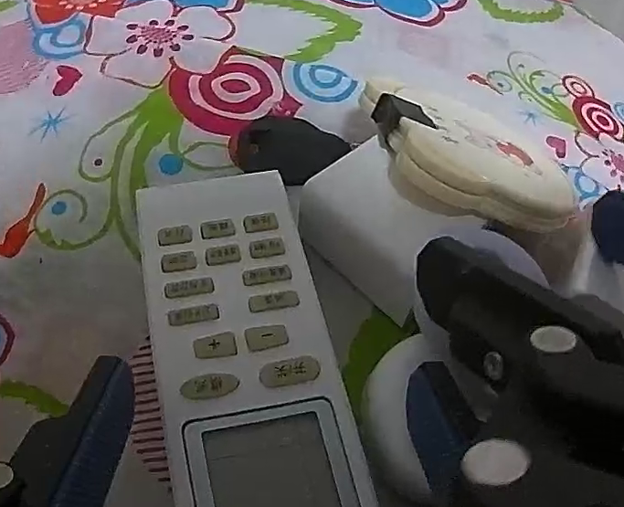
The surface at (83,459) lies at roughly 7.7 cm from the camera.
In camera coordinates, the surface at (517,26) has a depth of 27.1 cm.
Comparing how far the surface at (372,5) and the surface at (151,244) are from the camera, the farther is the surface at (372,5).
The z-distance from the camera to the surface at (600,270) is 13.7 cm.
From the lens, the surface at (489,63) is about 24.6 cm away.
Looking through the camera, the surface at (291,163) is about 19.1 cm away.
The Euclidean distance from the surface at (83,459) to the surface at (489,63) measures 23.9 cm.
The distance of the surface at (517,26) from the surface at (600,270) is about 18.6 cm.
